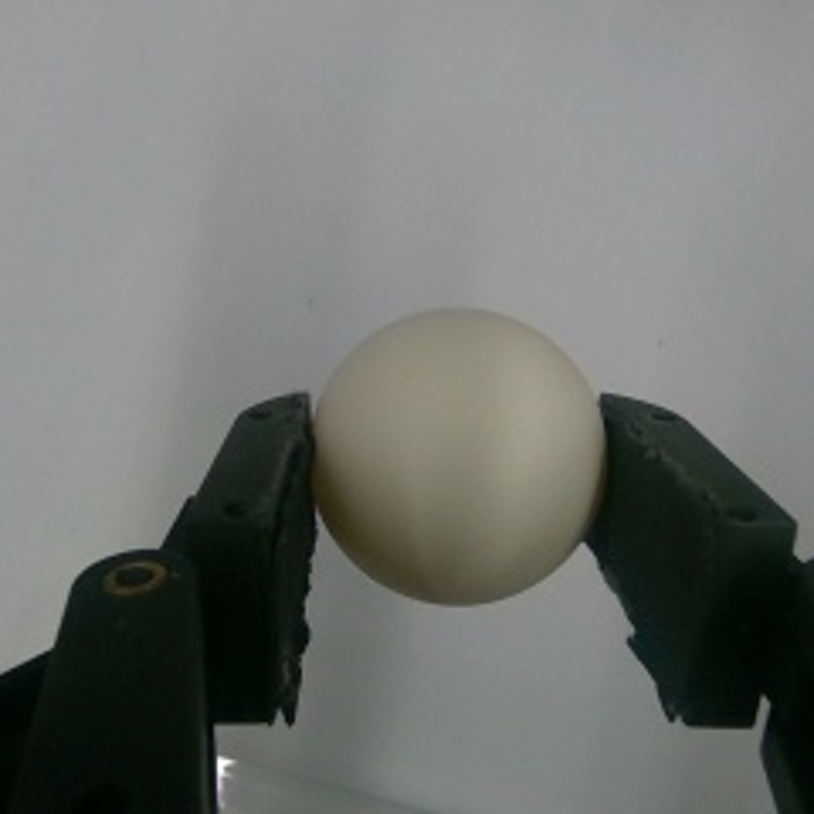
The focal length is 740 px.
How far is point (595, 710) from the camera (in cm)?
24.6
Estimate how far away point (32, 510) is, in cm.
29.7
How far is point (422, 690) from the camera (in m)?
0.26
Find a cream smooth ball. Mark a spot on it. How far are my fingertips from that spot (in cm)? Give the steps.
Where the fingertips would meet: pixel (453, 456), depth: about 11.4 cm
Cream smooth ball: pixel (456, 412), depth: about 7.9 cm
Forward = object depth - fingertip depth = 7.9 - 11.4 = -3.5 cm
Right of the fingertips: about -0.3 cm
Down from the fingertips: about -0.7 cm
Straight-line distance = sqrt(forward^2 + right^2 + down^2) = sqrt((-3.5)^2 + (-0.3)^2 + (-0.7)^2) = 3.6 cm
